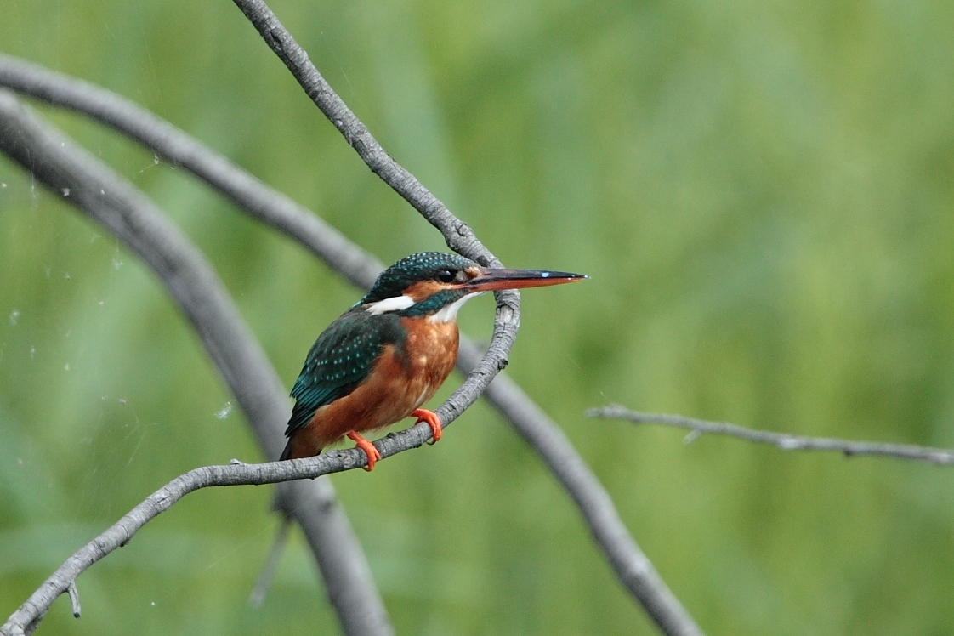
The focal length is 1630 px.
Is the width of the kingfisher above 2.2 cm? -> yes
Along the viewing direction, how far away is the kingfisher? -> The kingfisher sits about 53.9 cm away.
